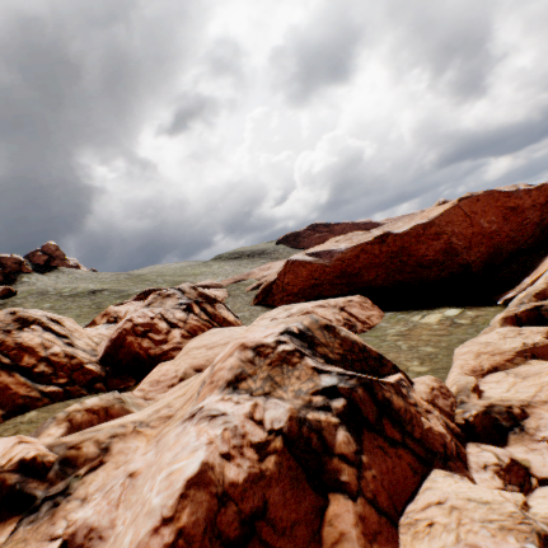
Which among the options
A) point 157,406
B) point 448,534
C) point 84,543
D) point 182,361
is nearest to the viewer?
point 448,534

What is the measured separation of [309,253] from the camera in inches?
1948

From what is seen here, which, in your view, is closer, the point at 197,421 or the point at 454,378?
the point at 197,421

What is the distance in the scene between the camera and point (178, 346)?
32785 mm

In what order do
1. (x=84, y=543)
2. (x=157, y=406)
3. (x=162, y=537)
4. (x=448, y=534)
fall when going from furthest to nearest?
1. (x=157, y=406)
2. (x=84, y=543)
3. (x=448, y=534)
4. (x=162, y=537)

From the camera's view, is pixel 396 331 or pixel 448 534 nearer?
pixel 448 534

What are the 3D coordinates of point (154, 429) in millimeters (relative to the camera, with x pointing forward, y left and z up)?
(16861, 5264, -6842)

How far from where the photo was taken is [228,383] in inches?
599

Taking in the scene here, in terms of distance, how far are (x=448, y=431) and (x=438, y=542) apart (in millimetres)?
6763

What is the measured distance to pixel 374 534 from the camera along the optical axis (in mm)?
10662

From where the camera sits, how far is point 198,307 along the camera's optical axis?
125 ft

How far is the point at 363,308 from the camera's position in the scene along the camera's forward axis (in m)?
39.7

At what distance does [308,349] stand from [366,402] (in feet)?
12.1

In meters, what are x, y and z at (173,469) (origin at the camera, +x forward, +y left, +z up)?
(10.44, 2.75, -5.34)

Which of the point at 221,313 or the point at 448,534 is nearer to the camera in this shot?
the point at 448,534

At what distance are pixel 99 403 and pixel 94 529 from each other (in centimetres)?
1082

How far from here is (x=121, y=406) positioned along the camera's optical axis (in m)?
22.9

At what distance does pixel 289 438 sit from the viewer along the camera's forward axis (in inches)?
477

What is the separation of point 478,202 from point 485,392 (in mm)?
33542

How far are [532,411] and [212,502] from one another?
14.9 meters

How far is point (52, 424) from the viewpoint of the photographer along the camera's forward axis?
19522 mm

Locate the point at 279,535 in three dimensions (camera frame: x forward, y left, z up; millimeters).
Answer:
(10090, -95, -6757)

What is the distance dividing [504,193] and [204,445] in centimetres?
4964
